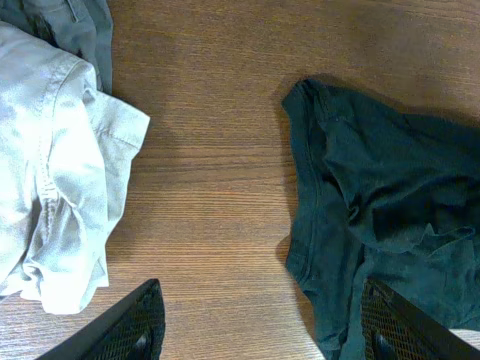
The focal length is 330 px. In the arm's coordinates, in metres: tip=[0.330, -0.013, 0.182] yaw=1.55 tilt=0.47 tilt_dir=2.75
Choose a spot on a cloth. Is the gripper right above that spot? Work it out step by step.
Cloth: pixel (45, 138)
Going straight down, the gripper lands at: (223, 214)
Gap right in the image ≈ -0.110 m
Gap up in the image ≈ 0.055 m
Image right, in the arm's axes = (cos(yaw), sin(yaw)) = (cos(1.55), sin(1.55)) = (0.021, 1.000)
Image up, in the arm's axes = (-sin(yaw), cos(yaw)) = (-1.000, 0.021)
Move = gap right × image right + gap up × image up = -0.110 × (0.021, 1.000) + 0.055 × (-1.000, 0.021) = (-0.057, -0.109) m
Target = tip + move = (0.330, -0.013) + (-0.057, -0.109) = (0.273, -0.122) m
Distance to move = √((-0.057)² + (-0.109)²) = 0.123 m
Lined up (within 0.02 m)? 0.123 ≥ 0.02, so no
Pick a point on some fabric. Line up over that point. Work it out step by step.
Fabric: pixel (71, 23)
Going straight down, the gripper lands at: (223, 214)
Gap right in the image ≈ -0.105 m
Gap up in the image ≈ 0.134 m
Image right, in the arm's axes = (cos(yaw), sin(yaw)) = (cos(1.55), sin(1.55)) = (0.021, 1.000)
Image up, in the arm's axes = (-sin(yaw), cos(yaw)) = (-1.000, 0.021)
Move = gap right × image right + gap up × image up = -0.105 × (0.021, 1.000) + 0.134 × (-1.000, 0.021) = (-0.136, -0.102) m
Target = tip + move = (0.330, -0.013) + (-0.136, -0.102) = (0.194, -0.115) m
Distance to move = √((-0.136)² + (-0.102)²) = 0.170 m
Lined up already (within 0.02 m)? 0.170 ≥ 0.02, so no
